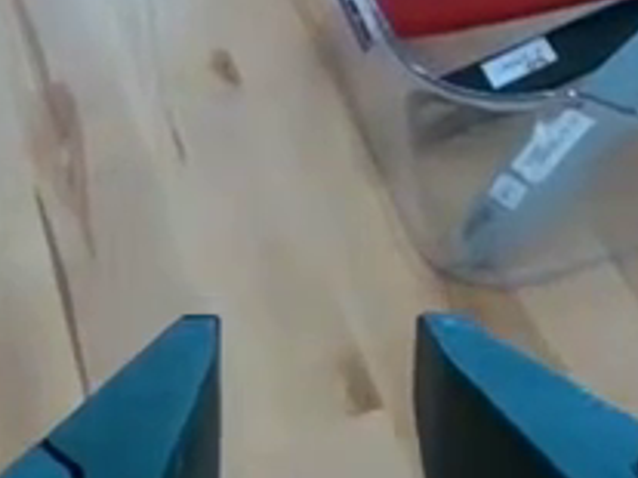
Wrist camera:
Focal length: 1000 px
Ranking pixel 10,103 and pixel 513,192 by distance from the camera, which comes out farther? Pixel 10,103.
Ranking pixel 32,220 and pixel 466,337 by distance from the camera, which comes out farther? Pixel 32,220.
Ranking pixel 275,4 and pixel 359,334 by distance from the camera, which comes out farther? Pixel 275,4.
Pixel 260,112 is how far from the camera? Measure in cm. 37.9 cm.
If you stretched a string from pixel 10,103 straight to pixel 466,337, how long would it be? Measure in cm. 32.7 cm.
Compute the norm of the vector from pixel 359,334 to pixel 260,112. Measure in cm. 10.1 cm.
